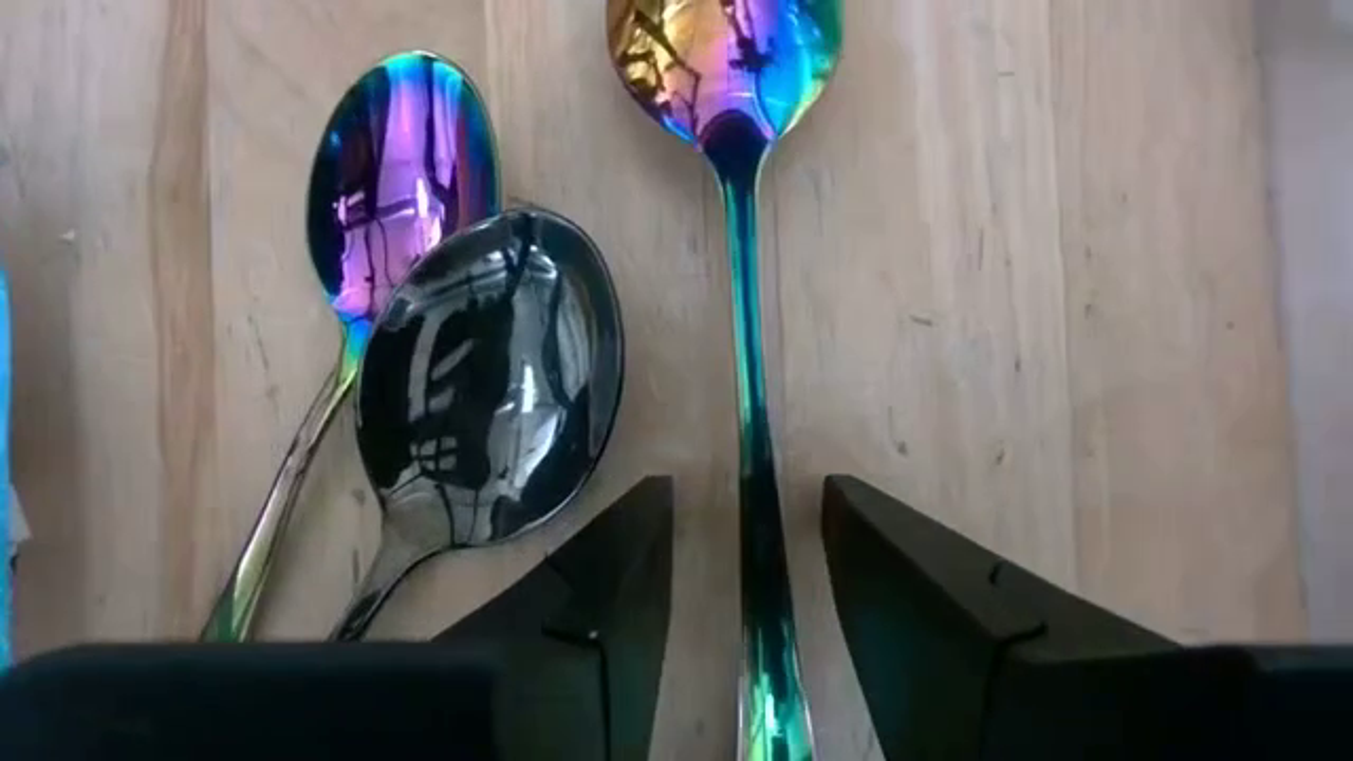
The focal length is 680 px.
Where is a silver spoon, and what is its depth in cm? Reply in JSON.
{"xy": [491, 379], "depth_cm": 8.5}
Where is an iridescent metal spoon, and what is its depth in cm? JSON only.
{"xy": [406, 159], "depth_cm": 9.1}
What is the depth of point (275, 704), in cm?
3.5
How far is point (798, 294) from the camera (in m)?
0.101
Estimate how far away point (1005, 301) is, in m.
0.105
